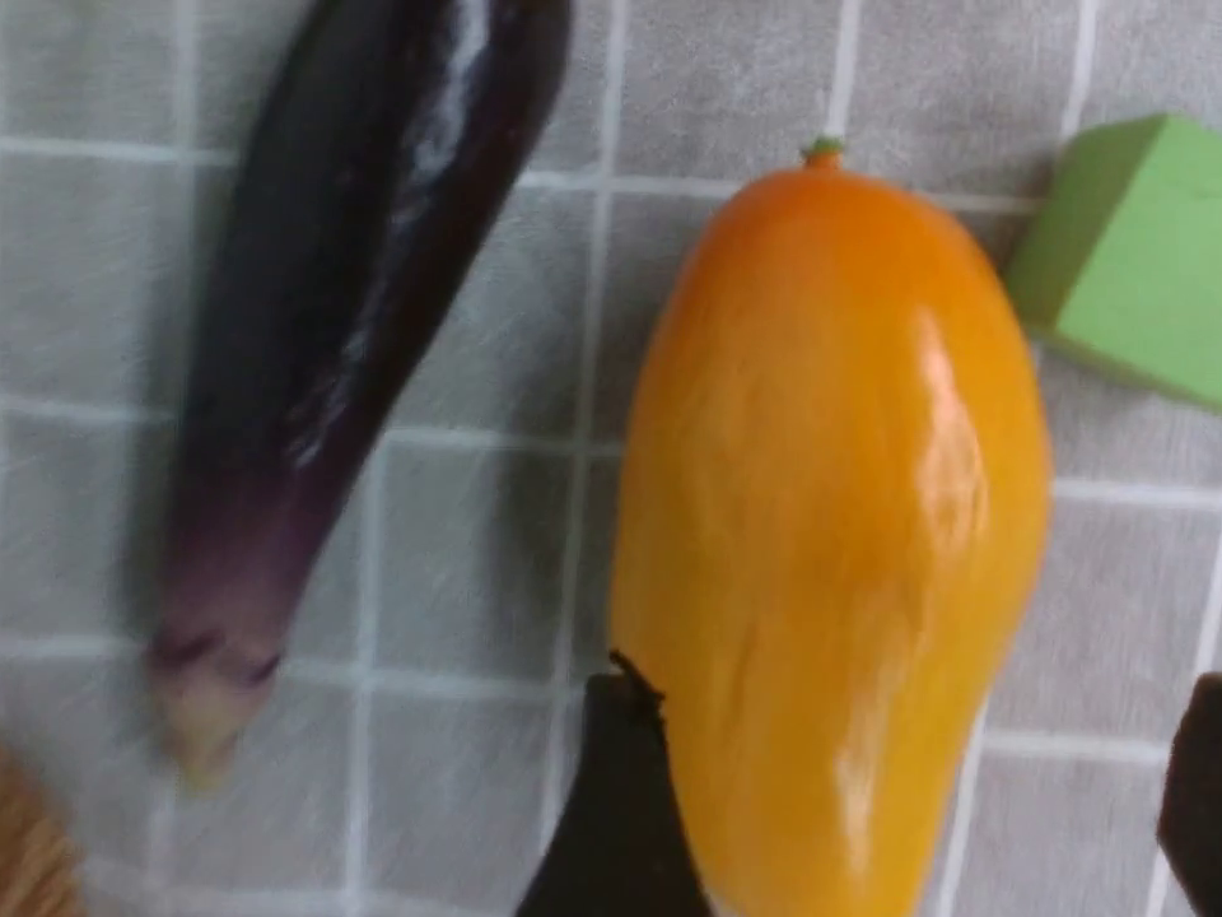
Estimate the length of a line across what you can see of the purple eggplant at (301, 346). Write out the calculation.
Physical size ≈ 3.6 cm
Edges: (201, 297), (398, 394)
Size in pixels = √((398 − 201)² + (394 − 297)²) = 220 px
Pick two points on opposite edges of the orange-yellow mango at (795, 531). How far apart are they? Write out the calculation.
Physical size ≈ 5.6 cm
Edges: (619, 517), (1043, 553)
Size in pixels = √((1043 − 619)² + (553 − 517)²) = 426 px
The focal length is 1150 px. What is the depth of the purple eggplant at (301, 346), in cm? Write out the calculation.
Depth = focal length × physical size / size in pixels = 1150 × 3.6 / 220 = 18.8 cm
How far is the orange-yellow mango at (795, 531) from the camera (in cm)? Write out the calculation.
Depth = focal length × physical size / size in pixels = 1150 × 5.6 / 426 = 15.1 cm
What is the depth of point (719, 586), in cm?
15.3
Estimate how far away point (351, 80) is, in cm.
16.7
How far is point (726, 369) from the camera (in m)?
0.150
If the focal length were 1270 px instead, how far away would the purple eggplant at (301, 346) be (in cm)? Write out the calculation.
Depth = focal length × physical size / size in pixels = 1270 × 3.6 / 220 = 20.8 cm
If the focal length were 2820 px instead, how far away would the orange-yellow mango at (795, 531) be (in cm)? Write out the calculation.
Depth = focal length × physical size / size in pixels = 2820 × 5.6 / 426 = 37.1 cm
